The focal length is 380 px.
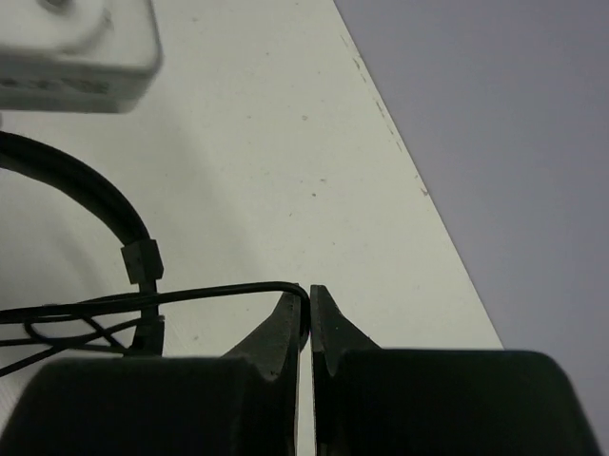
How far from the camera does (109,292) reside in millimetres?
359

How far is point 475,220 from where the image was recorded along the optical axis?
0.58 metres

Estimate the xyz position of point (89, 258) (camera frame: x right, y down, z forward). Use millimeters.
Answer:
(-209, 27, 354)

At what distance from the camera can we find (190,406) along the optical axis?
3.1cm

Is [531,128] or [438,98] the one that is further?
[438,98]

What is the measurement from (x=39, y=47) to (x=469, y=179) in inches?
22.42

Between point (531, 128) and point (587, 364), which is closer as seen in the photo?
point (531, 128)

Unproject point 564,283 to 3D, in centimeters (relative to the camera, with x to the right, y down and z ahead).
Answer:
(36.2, 7.5, 52.4)

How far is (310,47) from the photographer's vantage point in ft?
1.77

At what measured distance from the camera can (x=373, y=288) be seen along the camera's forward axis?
1.733 feet

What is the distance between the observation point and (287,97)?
50.4cm

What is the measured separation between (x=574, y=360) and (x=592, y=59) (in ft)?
1.43

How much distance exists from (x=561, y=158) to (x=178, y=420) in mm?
540

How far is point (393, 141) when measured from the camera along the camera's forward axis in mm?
596

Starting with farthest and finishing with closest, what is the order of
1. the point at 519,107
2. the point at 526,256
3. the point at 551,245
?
the point at 526,256 > the point at 551,245 > the point at 519,107

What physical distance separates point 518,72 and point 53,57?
0.51 m

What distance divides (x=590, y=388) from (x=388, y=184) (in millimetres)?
443

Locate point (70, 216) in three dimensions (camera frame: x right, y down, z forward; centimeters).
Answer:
(-22.6, -1.4, 35.2)

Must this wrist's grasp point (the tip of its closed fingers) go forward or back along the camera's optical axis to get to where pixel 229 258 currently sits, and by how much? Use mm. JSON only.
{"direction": "forward", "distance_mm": 278}

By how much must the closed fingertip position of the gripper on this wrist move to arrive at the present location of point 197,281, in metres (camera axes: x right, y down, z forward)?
(-0.119, 0.032, 0.255)

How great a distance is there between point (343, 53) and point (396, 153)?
173mm

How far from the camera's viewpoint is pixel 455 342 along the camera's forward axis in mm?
597

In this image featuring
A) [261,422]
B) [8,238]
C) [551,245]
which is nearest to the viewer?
[261,422]

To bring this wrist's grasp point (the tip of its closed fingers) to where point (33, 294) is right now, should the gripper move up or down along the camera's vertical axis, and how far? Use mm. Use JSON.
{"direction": "down", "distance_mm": 33}

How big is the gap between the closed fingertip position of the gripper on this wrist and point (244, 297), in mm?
293

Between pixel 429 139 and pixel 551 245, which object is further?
pixel 429 139

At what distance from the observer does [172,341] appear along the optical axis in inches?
15.01
